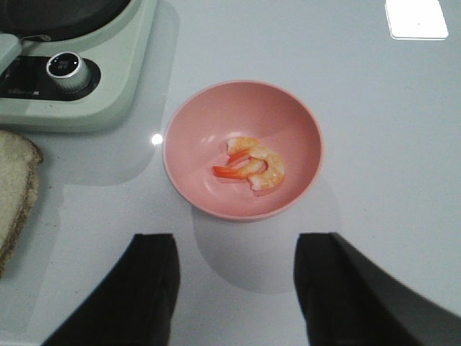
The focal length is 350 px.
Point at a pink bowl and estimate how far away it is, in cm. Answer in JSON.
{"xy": [250, 108], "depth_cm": 34.1}
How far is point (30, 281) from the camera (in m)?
0.315
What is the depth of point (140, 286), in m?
0.087
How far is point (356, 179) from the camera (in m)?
0.343
